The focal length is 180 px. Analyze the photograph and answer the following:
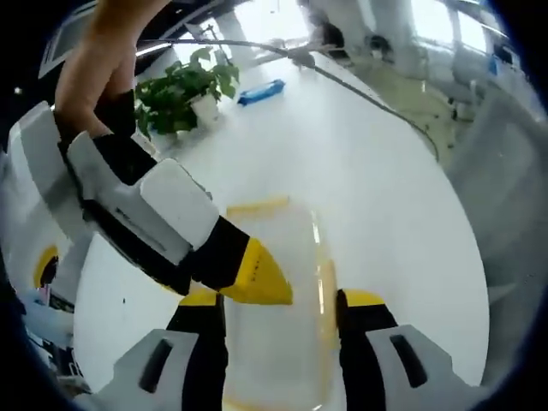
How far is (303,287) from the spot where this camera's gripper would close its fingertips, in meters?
0.067

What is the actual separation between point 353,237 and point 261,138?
289 millimetres

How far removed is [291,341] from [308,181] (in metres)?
0.208

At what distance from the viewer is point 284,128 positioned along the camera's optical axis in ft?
1.233

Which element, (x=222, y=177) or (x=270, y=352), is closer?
(x=270, y=352)

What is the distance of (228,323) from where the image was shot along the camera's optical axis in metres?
0.171

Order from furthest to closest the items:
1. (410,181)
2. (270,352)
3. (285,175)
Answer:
1. (285,175)
2. (410,181)
3. (270,352)

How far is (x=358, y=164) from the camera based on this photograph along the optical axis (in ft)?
0.812

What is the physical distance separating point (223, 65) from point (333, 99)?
15.76 inches

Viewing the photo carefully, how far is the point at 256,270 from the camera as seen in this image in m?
0.073

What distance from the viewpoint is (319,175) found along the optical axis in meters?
0.259

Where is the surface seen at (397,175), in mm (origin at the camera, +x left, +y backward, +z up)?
(-166, -214, 43)

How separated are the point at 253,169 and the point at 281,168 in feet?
0.177

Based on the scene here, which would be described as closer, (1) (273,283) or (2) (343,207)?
(1) (273,283)

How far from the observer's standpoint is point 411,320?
113mm

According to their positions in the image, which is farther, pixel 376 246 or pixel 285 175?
pixel 285 175

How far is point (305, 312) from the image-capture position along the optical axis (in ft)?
0.518

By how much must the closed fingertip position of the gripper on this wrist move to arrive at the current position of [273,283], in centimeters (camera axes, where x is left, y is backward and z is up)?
(0.0, 4.4, 1.3)

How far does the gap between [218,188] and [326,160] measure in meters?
0.195

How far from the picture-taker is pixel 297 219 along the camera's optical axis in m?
0.227

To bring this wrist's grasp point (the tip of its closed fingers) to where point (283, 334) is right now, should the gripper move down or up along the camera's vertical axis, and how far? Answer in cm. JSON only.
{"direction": "down", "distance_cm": 7.9}

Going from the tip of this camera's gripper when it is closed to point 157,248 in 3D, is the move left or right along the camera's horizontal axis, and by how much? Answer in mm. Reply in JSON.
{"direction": "left", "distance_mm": 41}

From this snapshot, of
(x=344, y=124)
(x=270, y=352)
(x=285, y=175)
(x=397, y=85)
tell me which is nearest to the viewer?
(x=270, y=352)

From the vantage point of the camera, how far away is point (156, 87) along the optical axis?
359 millimetres

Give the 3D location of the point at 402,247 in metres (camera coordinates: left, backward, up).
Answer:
(-0.132, -0.161, -0.045)

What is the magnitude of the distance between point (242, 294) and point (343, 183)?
20.6cm

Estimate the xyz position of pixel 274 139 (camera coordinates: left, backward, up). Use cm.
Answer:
(1.1, -35.9, 13.8)
